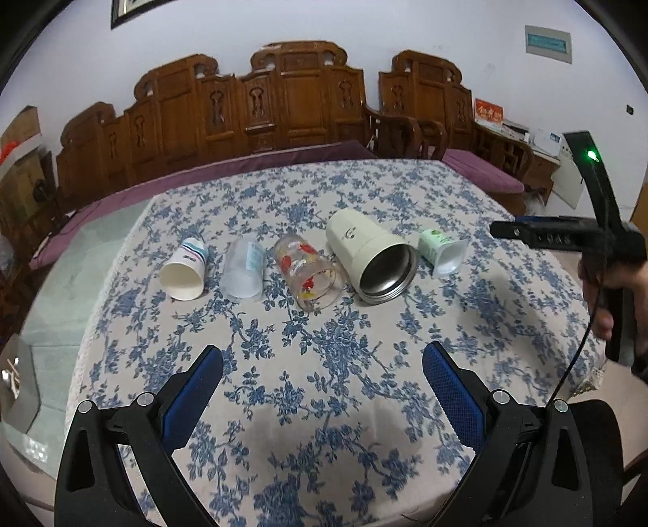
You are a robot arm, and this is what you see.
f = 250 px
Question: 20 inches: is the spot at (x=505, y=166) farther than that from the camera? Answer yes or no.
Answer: Yes.

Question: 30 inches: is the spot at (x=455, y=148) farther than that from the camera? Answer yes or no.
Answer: Yes.

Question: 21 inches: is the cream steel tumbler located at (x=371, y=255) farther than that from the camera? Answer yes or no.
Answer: No.

